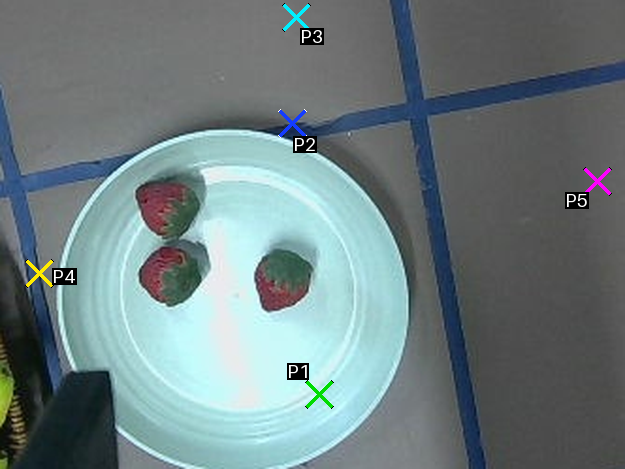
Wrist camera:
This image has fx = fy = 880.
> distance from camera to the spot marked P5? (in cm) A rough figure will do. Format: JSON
{"estimate_cm": 50}
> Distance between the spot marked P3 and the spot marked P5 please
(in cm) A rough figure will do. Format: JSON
{"estimate_cm": 19}
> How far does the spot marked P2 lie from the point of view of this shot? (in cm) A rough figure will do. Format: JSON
{"estimate_cm": 50}
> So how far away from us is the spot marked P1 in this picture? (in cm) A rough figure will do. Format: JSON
{"estimate_cm": 52}
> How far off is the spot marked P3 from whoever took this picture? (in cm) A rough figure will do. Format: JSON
{"estimate_cm": 49}
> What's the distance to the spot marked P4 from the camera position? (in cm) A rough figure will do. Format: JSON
{"estimate_cm": 53}
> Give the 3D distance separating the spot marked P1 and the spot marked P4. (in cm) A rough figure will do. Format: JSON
{"estimate_cm": 18}
